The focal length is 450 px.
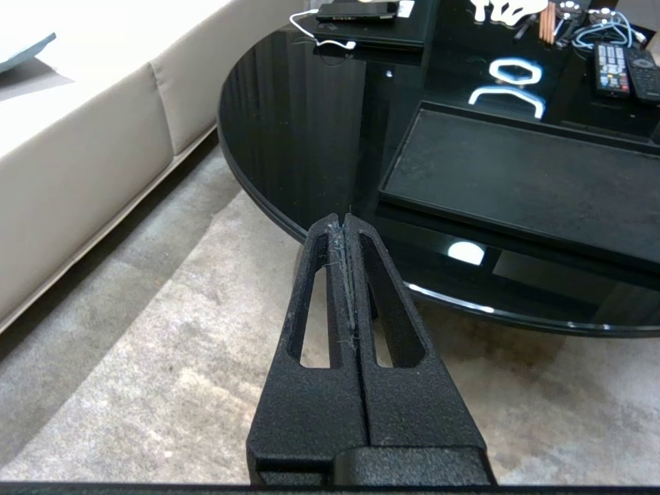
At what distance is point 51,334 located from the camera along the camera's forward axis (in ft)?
2.942

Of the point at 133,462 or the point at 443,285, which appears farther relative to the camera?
the point at 133,462

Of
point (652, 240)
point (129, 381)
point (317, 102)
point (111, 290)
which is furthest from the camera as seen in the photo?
point (111, 290)

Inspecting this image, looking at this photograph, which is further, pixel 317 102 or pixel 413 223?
pixel 317 102

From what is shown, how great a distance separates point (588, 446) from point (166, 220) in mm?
1035

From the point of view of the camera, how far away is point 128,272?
1024 mm

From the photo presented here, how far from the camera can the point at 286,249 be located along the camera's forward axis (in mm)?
1089

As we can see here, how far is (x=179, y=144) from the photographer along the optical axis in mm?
1128

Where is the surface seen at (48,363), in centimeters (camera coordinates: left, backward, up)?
(56.0, -85.1, -23.1)

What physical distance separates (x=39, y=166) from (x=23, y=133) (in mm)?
61

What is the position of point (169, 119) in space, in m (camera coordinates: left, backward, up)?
(0.382, -1.049, 0.305)

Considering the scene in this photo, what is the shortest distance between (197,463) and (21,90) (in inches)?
28.59

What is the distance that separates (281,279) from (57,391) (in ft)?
1.636

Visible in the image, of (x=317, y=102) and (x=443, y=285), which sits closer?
(x=443, y=285)

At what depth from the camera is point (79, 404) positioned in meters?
0.795

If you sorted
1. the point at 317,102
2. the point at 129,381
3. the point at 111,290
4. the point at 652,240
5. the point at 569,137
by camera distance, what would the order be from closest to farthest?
the point at 652,240 → the point at 569,137 → the point at 317,102 → the point at 129,381 → the point at 111,290

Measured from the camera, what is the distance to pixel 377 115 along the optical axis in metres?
0.712

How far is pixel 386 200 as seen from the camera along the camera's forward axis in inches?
21.81

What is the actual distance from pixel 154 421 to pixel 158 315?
239 mm

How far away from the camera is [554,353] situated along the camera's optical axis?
2.997 feet

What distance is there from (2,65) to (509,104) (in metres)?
0.855

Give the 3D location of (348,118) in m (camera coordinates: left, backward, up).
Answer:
(-0.029, -0.702, 0.199)

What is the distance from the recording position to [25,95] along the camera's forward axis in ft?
2.486
